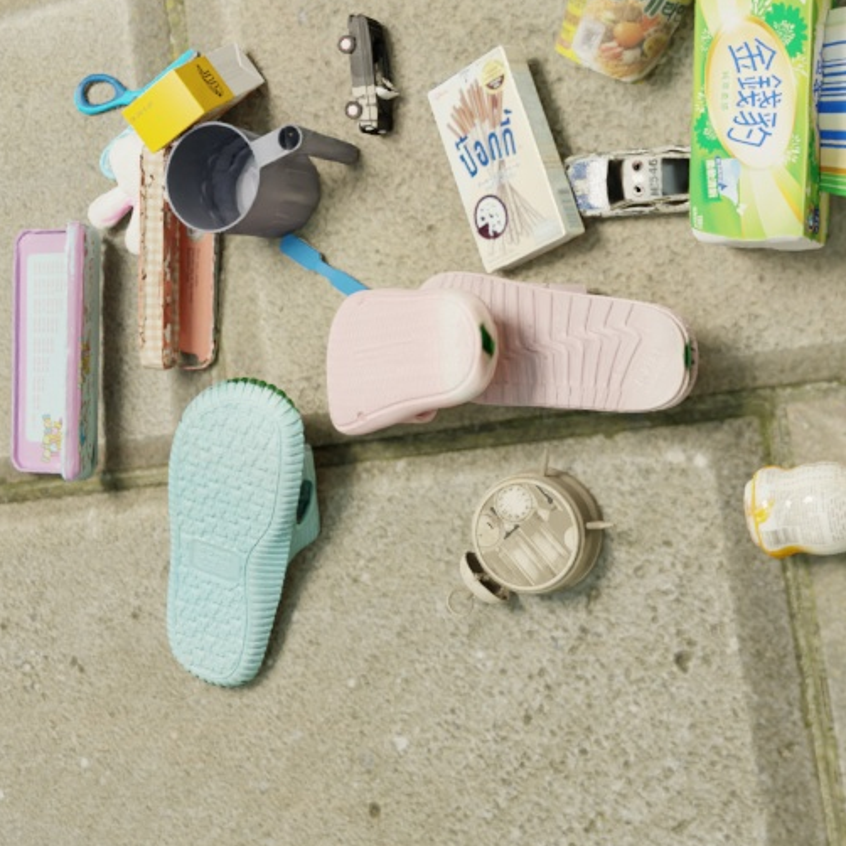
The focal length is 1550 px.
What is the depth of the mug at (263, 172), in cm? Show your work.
Edges: (169, 153), (359, 161)
Real size ≈ 14.7 cm
Size in pixels = √((359 - 169)² + (161 - 153)²) = 190 px
Distance from the camera = focal length · real size / size in pixels = 1550 · 14.7 / 190 = 119.9 cm
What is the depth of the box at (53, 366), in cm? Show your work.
Edges: (67, 225), (64, 479)
Real size ≈ 21.5 cm
Size in pixels = √((67 - 64)² + (479 - 225)²) = 254 px
Distance from the camera = focal length · real size / size in pixels = 1550 · 21.5 / 254 = 131.2 cm
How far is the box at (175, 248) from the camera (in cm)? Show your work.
Edges: (168, 149), (168, 370)
Real size ≈ 17.7 cm
Size in pixels = 370 - 149 = 221 px
Distance from the camera = focal length · real size / size in pixels = 1550 · 17.7 / 221 = 124.1 cm
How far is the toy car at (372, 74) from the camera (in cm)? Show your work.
Edges: (363, 14), (375, 135)
Real size ≈ 9.4 cm
Size in pixels = √((375 - 363)² + (135 - 14)²) = 122 px
Distance from the camera = focal length · real size / size in pixels = 1550 · 9.4 / 122 = 119.4 cm
